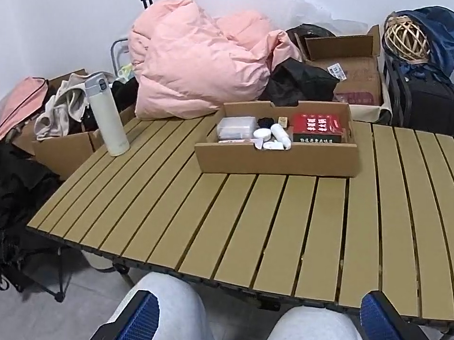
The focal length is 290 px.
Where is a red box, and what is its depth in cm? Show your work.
Location: (311, 128)
Edges: (292, 127), (342, 129)
Span in the image = √((342 - 292)² + (129 - 127)²) = 50 px
Actual span ≈ 10.9 cm
Distance = focal length · actual span / span in the image = 290 · 10.9 / 50 = 63.2 cm
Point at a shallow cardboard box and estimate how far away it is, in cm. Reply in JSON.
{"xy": [316, 160], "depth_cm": 52.2}
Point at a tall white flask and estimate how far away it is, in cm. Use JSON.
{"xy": [99, 98], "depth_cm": 58.9}
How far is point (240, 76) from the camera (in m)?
0.711
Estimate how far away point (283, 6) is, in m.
0.953
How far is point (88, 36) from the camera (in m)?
1.149
